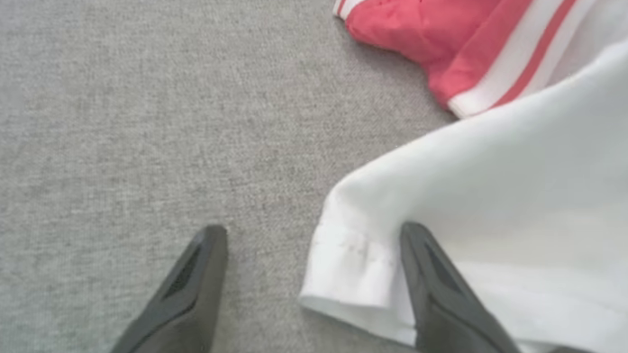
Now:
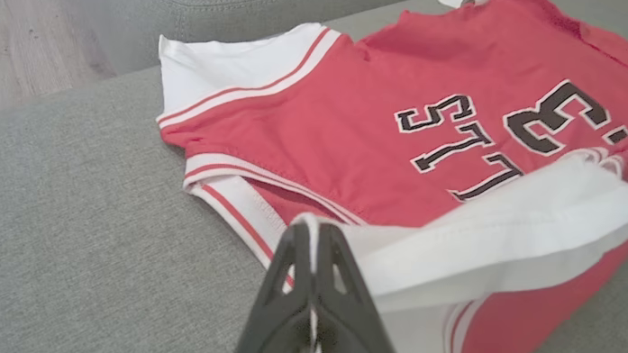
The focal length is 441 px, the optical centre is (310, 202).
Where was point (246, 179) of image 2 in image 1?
moved
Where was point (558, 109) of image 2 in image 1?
out of view
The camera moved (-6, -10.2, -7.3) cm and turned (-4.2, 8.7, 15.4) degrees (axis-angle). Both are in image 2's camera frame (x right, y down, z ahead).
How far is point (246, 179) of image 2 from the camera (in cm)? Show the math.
Same point in image 1: it moved, so can't triangulate
Depth by eye ≈ 23.4 cm
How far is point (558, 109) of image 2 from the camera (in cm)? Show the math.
Same point in image 1: out of view, so can't triangulate
Depth by eye ≈ 30.2 cm
